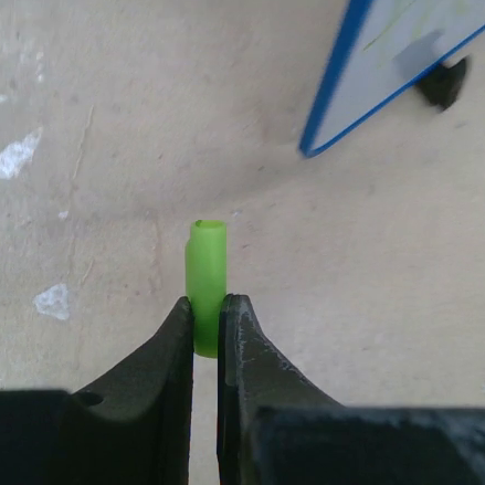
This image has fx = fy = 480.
need width of the small green cap at (206,263)
(Unit: centimeters) Use a full sentence.
The estimated width of the small green cap at (206,263) is 1.2 centimetres.

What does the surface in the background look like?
A worn, beige surface with pale marks

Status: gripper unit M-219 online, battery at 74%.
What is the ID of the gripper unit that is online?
The gripper unit's ID is M-219.

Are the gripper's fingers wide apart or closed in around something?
Closed in around something

Looking at this photo, what's the depth of the small green cap at (206,263), in centimeters? Use a full sentence.
From the viewpoint of this photo, the small green cap at (206,263) is 13.9 centimetres away.

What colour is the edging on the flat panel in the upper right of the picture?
Blue

Before I go further, how long is the small green cap at (206,263), in centimeters? Use a full sentence.
The estimate for the length of the small green cap at (206,263) is 4.1 centimetres.

